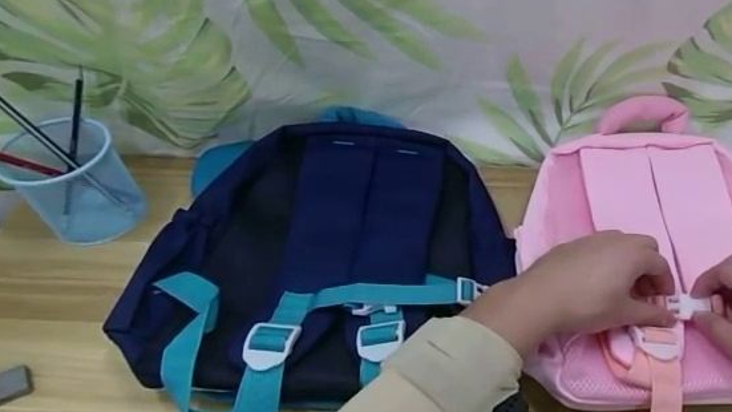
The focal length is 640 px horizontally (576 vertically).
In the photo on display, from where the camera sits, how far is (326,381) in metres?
0.529

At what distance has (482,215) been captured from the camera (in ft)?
1.903

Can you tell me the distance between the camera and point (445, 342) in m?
0.393

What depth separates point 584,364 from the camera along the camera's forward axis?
0.451 meters

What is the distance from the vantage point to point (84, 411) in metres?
0.561

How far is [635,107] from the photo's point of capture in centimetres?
60.9

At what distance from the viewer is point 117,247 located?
0.679m

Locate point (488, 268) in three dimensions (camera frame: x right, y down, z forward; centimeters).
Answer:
(10.1, 5.8, 52.9)

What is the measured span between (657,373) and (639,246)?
0.330 feet

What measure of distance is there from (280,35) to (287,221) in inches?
7.17

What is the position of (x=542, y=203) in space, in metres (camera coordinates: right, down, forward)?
(0.158, -0.002, 0.565)

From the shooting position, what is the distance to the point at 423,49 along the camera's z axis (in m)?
0.609

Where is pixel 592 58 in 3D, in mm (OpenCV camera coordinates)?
(215, -157, 582)

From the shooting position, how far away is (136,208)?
69.6cm

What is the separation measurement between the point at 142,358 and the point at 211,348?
4.7 centimetres

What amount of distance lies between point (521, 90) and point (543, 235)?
0.184 metres
